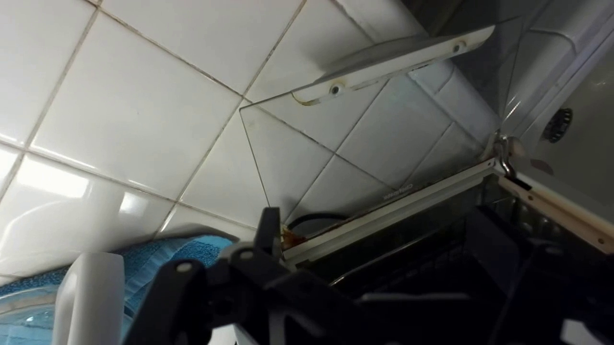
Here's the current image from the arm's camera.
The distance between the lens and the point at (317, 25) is 0.285 m.
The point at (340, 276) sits 0.394 m from the camera.
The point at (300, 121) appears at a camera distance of 0.323 m.
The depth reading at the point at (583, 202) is 0.337 m.
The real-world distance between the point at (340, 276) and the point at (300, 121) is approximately 0.182 m.
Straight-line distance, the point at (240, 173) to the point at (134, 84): 0.114 m.
